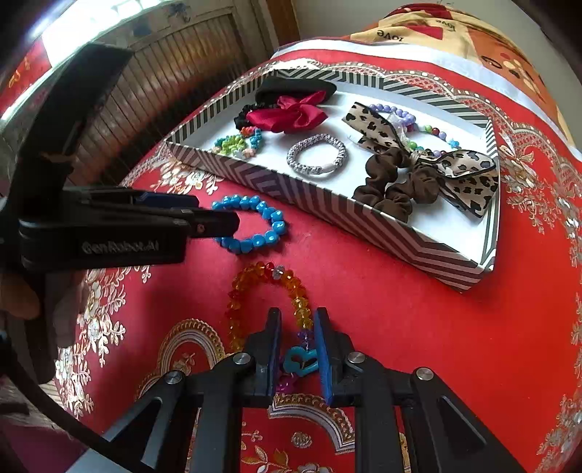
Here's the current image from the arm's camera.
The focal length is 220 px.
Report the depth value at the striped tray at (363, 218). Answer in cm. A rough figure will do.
12 cm

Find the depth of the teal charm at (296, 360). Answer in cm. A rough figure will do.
12 cm

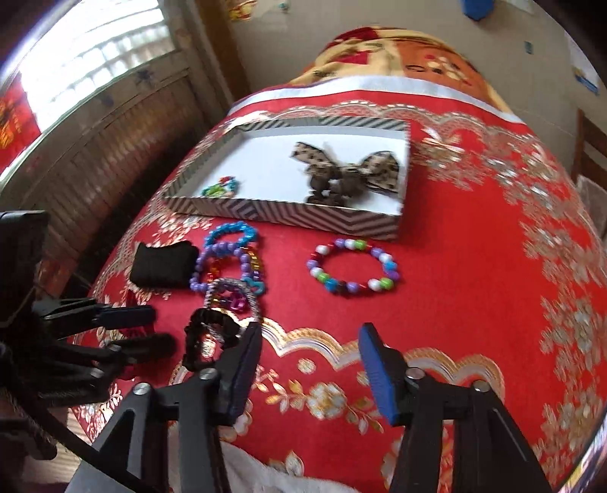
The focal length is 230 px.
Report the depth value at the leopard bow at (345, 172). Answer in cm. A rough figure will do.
25 cm

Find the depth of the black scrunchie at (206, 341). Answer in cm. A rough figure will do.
19 cm

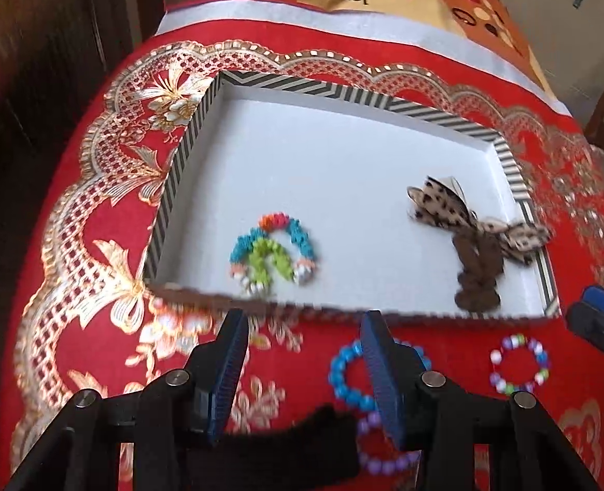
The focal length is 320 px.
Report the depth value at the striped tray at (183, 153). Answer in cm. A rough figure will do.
23 cm

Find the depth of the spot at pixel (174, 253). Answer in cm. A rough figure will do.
21 cm

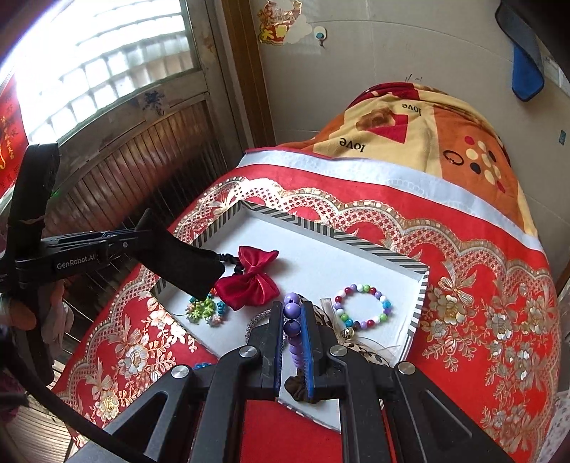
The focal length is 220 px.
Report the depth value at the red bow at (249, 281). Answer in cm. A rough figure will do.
29 cm

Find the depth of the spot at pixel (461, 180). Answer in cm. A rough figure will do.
29 cm

